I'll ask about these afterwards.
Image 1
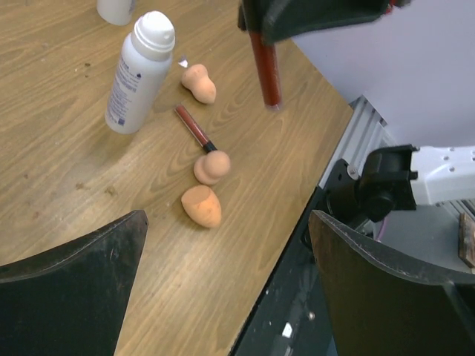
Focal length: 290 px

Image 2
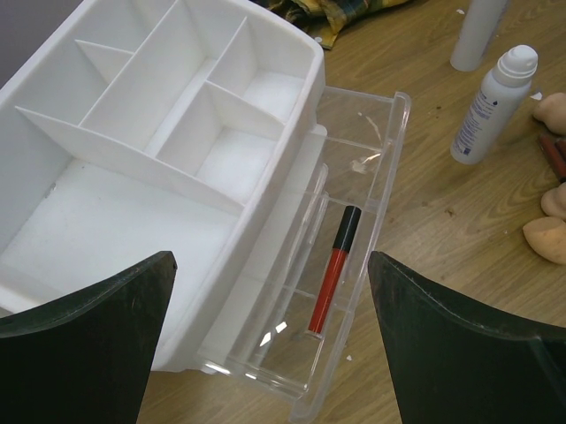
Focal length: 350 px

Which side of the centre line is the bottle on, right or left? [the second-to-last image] Left.
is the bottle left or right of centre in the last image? Right.
